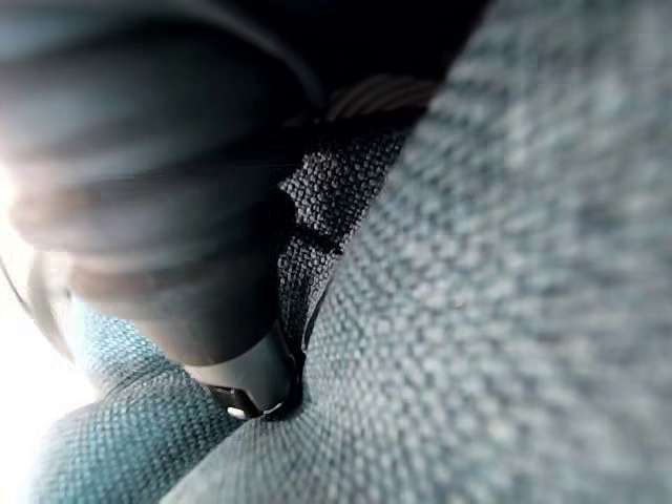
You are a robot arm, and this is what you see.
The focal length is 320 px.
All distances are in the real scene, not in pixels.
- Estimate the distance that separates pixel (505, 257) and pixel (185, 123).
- approx. 0.058 metres
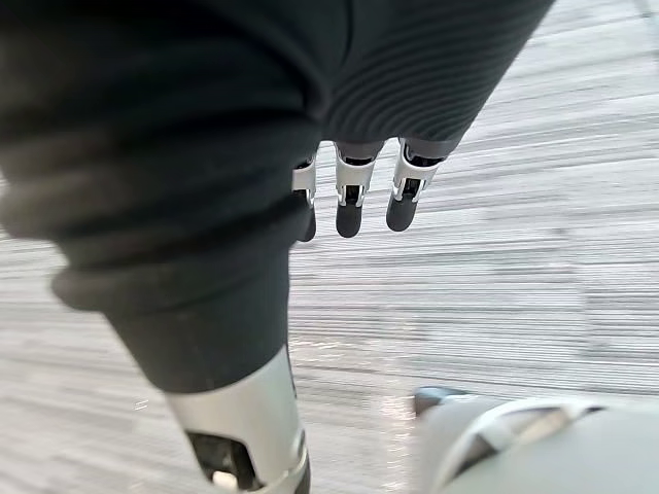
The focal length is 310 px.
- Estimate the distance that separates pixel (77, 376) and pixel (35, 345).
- approx. 0.202 metres
